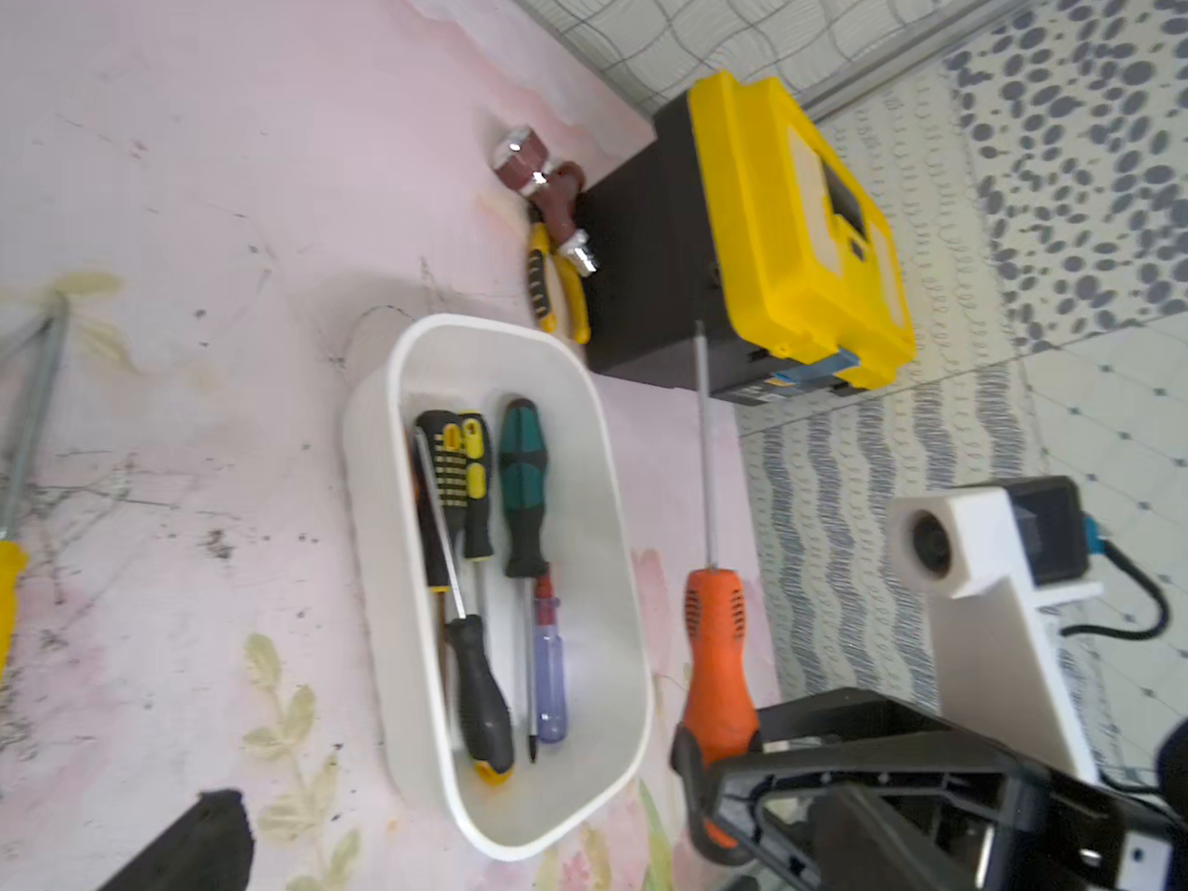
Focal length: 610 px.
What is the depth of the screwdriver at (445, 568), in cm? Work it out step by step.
Actual size ≈ 17.9 cm
Endpoints: (413, 442), (500, 782)
Size in pixels = √((500 - 413)² + (782 - 442)²) = 351 px
Depth = focal length · actual size / size in pixels = 610 · 17.9 / 351 = 31.1 cm
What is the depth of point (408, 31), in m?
0.421
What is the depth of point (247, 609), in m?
0.272
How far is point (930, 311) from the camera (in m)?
0.648
